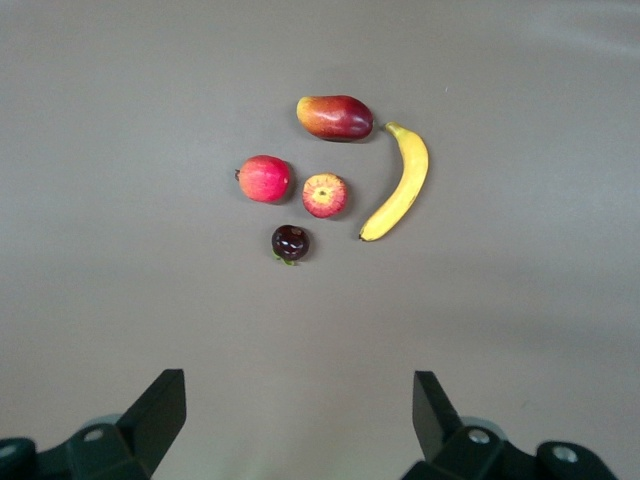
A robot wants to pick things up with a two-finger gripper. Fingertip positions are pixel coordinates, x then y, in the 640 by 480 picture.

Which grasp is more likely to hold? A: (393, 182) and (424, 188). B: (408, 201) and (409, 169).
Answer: A

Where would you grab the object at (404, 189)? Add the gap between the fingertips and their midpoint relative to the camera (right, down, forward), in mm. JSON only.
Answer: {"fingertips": [[389, 184], [425, 192]], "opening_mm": 59, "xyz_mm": [135, -90, 619]}

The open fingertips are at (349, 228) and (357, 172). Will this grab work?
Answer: No

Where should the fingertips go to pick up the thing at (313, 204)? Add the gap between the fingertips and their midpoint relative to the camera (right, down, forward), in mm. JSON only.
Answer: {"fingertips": [[321, 223], [331, 167]], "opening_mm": 90, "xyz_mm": [5, -76, 614]}

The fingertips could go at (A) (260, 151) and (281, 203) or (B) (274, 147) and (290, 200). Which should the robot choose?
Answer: A

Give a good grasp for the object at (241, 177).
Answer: [[260, 206], [272, 151]]

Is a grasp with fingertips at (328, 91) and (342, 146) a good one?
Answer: Yes

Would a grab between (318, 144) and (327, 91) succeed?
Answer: Yes

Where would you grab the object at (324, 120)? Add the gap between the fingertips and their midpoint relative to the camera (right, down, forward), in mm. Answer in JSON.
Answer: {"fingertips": [[333, 145], [336, 92]], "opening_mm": 83, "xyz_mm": [18, -197, 610]}

